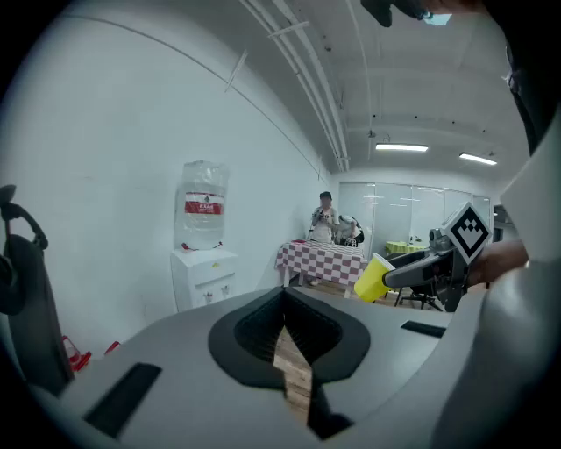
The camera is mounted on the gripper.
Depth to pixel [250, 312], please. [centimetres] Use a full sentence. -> The camera sees pixel [250, 312] at a depth of 6.7 centimetres.
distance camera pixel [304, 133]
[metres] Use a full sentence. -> Looking through the camera, pixel [304, 133] is about 1.844 metres away.
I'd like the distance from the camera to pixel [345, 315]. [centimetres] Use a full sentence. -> In camera coordinates, pixel [345, 315] has a depth of 6.2 centimetres.
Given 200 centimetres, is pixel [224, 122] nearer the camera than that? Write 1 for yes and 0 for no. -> 1
